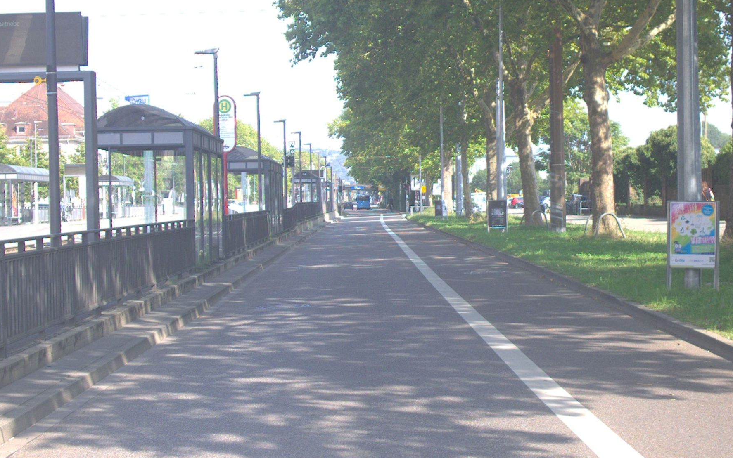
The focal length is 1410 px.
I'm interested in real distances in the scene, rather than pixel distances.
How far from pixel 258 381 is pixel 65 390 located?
6.08 ft

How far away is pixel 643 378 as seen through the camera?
1136 centimetres

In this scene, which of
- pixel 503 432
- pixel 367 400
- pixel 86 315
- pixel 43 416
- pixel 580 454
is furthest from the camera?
pixel 86 315

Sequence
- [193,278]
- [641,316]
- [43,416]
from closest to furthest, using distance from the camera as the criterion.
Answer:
1. [43,416]
2. [641,316]
3. [193,278]

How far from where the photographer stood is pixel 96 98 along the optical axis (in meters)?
16.3

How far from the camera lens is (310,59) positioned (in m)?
37.6

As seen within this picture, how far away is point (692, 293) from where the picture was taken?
17.9 meters

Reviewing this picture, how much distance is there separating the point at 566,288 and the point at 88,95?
915 cm

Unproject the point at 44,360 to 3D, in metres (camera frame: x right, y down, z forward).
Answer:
(-2.73, 1.11, 12.01)

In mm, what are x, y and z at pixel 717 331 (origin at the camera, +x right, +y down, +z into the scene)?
(3402, 988, 13689)

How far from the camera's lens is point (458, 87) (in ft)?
261

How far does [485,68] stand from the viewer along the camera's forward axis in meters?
66.7

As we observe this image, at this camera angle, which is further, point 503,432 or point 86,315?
point 86,315

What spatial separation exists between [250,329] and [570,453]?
8859mm

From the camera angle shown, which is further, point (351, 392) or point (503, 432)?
point (351, 392)

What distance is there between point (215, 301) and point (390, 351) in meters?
7.42

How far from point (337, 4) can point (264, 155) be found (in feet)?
32.6

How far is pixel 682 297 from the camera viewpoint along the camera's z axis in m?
17.0

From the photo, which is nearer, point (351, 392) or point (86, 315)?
point (351, 392)

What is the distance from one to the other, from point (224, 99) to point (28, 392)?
2411 cm

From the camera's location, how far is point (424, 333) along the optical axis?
1560 centimetres

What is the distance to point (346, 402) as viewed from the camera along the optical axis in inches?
411

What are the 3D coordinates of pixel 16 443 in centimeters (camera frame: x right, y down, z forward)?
(-220, 134, 890)
